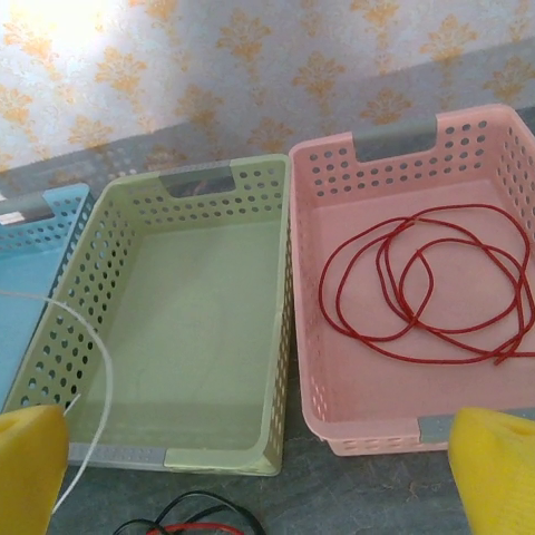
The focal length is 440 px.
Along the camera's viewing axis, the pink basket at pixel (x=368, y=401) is 33.9 cm out.
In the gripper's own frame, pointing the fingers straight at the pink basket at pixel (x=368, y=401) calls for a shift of 8.6 cm to the right and 17.3 cm down.
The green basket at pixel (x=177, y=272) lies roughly 39.8 cm from the fingertips.
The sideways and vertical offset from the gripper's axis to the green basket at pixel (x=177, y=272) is 8.8 cm to the left and 14.6 cm down.
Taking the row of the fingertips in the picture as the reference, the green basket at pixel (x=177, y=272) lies above it.
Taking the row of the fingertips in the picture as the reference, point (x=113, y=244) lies above it.
